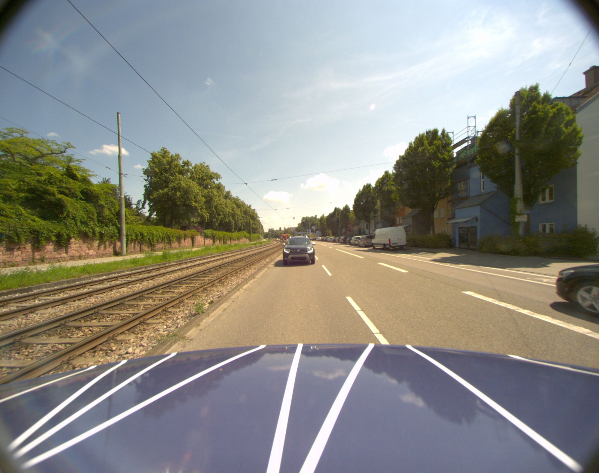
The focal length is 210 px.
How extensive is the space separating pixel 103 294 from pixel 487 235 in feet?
81.9

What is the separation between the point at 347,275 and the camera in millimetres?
8735

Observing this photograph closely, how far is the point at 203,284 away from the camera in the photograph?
26.7 feet

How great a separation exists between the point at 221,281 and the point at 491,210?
868 inches

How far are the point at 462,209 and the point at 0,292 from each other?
28.1m

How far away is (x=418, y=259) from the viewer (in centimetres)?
1541

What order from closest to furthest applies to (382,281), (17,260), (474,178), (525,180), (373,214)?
(382,281) → (17,260) → (525,180) → (474,178) → (373,214)

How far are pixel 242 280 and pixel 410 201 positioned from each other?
22.6m

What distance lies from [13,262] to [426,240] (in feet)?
102

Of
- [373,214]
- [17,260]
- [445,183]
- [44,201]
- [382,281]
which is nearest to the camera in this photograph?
[382,281]

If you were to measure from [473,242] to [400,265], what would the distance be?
1272 cm

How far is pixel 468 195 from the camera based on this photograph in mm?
21176

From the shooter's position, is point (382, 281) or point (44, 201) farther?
point (44, 201)

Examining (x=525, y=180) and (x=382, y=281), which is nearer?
(x=382, y=281)

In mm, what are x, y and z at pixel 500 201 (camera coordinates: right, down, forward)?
(17000, -3182, 17898)

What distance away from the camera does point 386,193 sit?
115ft

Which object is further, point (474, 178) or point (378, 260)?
point (474, 178)

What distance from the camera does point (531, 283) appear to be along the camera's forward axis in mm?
7026

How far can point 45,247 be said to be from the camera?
39.7ft

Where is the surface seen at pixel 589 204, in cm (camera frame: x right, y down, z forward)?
(1865, -219, 1358)

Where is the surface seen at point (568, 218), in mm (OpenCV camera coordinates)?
(17832, -1325, 14011)

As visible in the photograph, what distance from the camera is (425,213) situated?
25244 millimetres

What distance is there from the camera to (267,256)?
18786 millimetres
